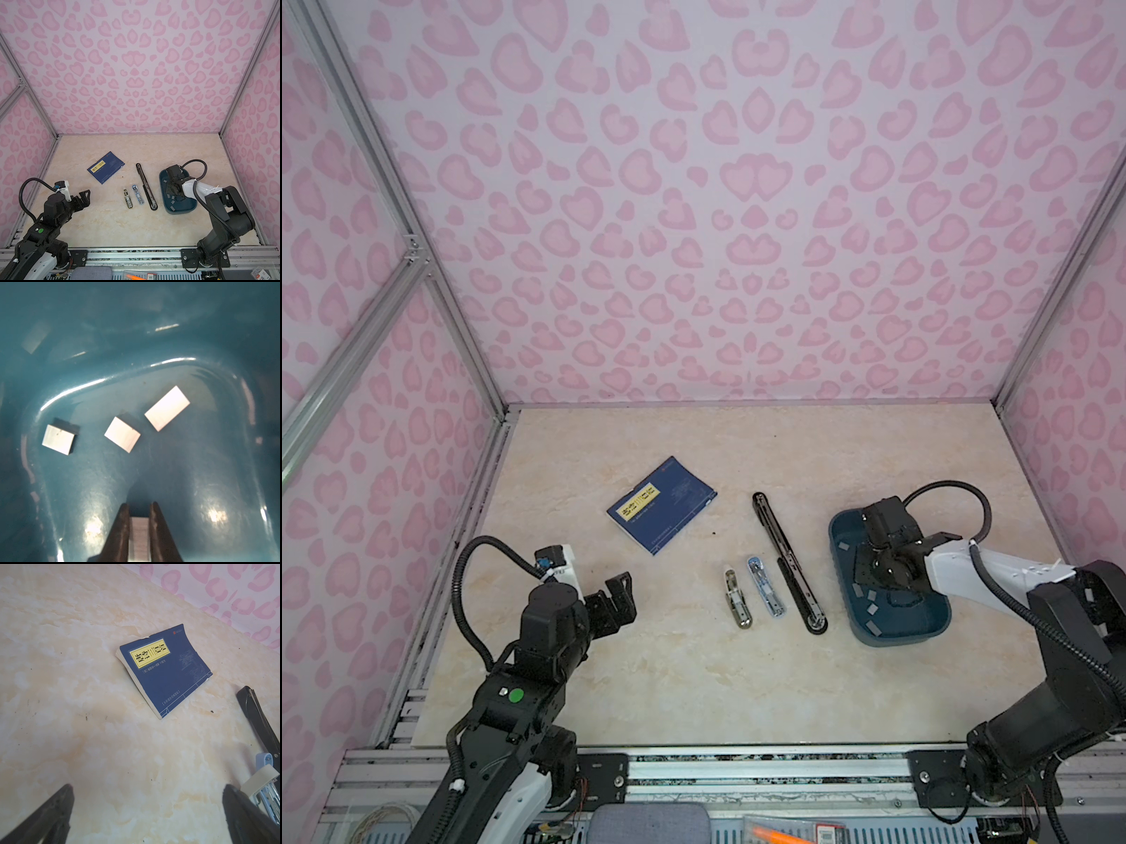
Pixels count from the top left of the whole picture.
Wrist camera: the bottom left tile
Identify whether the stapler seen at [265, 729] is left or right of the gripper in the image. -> Right
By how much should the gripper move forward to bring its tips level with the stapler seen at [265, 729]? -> ~19.9 centimetres
